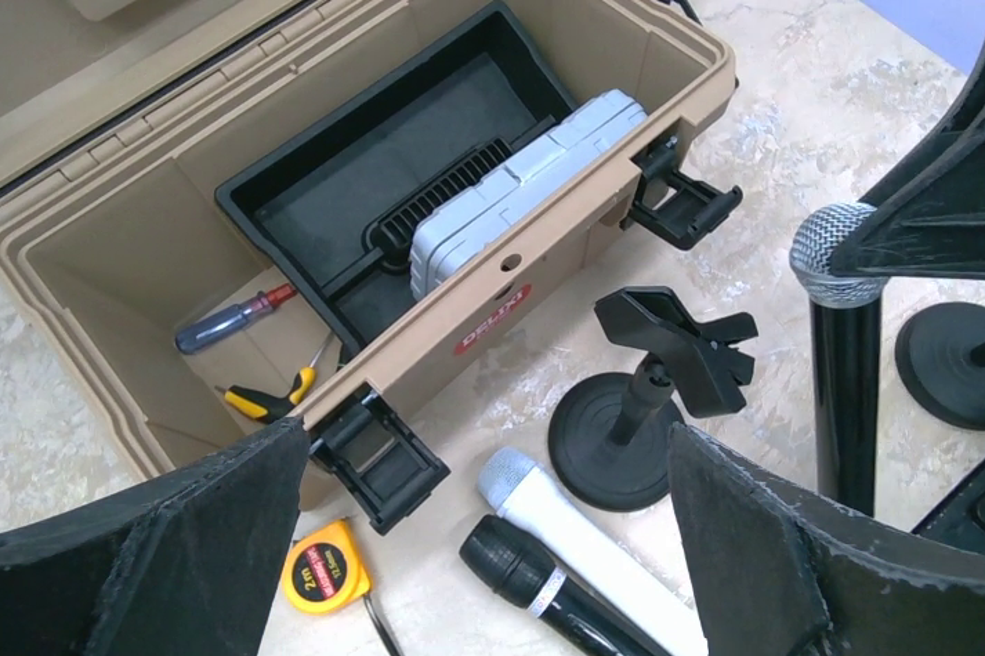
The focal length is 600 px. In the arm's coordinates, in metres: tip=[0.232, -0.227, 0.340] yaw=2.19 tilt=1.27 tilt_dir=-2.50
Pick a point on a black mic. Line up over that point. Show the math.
Black mic: at (504, 555)
Spot straight below the gripper: (525, 545)
Error right in the image ≈ -0.013 m
Error up in the image ≈ -0.007 m
Image right, in the arm's axes = (cos(yaw), sin(yaw)) = (cos(2.19), sin(2.19)) = (-0.580, 0.814)
Image up, in the arm's axes = (-sin(yaw), cos(yaw)) = (-0.814, -0.580)
Move = error right · image right + error up · image up = -0.013 · (-0.580, 0.814) + (-0.007) · (-0.814, -0.580) = (0.013, -0.007) m
New position = tip + move = (0.232, -0.227) + (0.013, -0.007) = (0.245, -0.234) m
Length of the move = √(0.013² + (-0.007)²) = 0.015 m
Lined up before the move (within 0.02 m)? 0.015 < 0.02, so yes
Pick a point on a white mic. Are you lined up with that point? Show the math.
White mic: at (529, 503)
Spot straight below the gripper: (525, 545)
Error right in the image ≈ 0.003 m
Error up in the image ≈ 0.028 m
Image right, in the arm's axes = (cos(yaw), sin(yaw)) = (cos(2.19), sin(2.19)) = (-0.580, 0.814)
Image up, in the arm's axes = (-sin(yaw), cos(yaw)) = (-0.814, -0.580)
Move = error right · image right + error up · image up = 0.003 · (-0.580, 0.814) + 0.028 · (-0.814, -0.580) = (-0.025, -0.014) m
New position = tip + move = (0.232, -0.227) + (-0.025, -0.014) = (0.207, -0.241) m
Length of the move = √((-0.025)² + (-0.014)²) = 0.029 m
Lined up (within 0.02 m)? 0.029 ≥ 0.02, so no
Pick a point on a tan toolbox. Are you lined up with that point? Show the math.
Tan toolbox: at (118, 100)
Spot straight below the gripper: (525, 545)
Error right in the image ≈ -0.255 m
Error up in the image ≈ 0.253 m
Image right, in the arm's axes = (cos(yaw), sin(yaw)) = (cos(2.19), sin(2.19)) = (-0.580, 0.814)
Image up, in the arm's axes = (-sin(yaw), cos(yaw)) = (-0.814, -0.580)
Move = error right · image right + error up · image up = -0.255 · (-0.580, 0.814) + 0.253 · (-0.814, -0.580) = (-0.058, -0.354) m
New position = tip + move = (0.232, -0.227) + (-0.058, -0.354) = (0.174, -0.581) m
Length of the move = √((-0.058)² + (-0.354)²) = 0.359 m
Lined up (within 0.02 m)? 0.359 ≥ 0.02, so no
